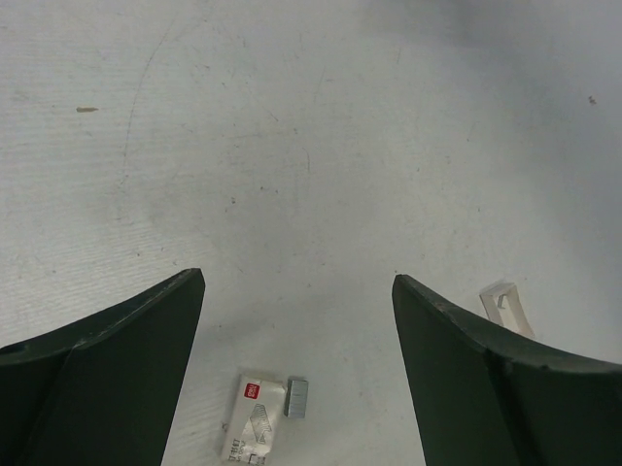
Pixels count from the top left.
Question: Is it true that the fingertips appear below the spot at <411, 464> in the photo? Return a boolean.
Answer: false

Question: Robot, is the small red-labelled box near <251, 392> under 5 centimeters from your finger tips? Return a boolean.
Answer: false

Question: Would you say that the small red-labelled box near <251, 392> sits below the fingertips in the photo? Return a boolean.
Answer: true

